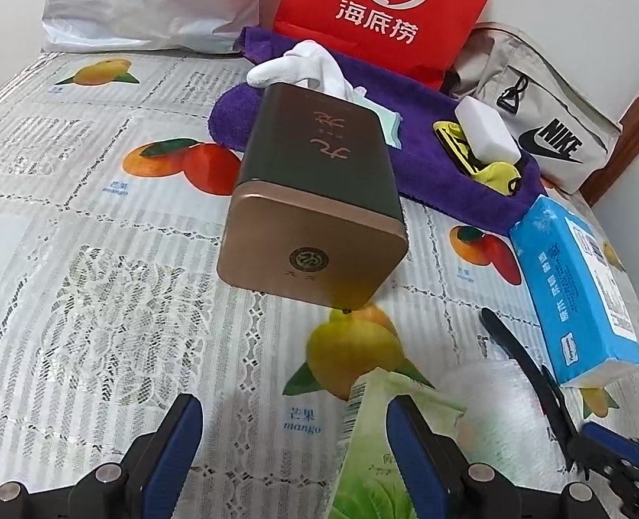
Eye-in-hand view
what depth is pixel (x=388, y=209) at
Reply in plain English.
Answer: The camera is 16.1 cm from pixel (x=388, y=209).
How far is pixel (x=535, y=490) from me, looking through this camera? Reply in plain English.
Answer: I'd say 6.5 cm.
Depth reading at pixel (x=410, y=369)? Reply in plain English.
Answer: That's 18.7 cm.
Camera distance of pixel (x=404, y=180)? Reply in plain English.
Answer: The camera is 27.3 cm from pixel (x=404, y=180).
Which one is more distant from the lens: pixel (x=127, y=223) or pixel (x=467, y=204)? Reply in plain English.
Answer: Pixel (x=467, y=204) is more distant.
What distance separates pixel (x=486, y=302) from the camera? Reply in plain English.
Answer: Approximately 24.8 cm.
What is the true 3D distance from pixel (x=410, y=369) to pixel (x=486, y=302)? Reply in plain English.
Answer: I'd say 10.0 cm.
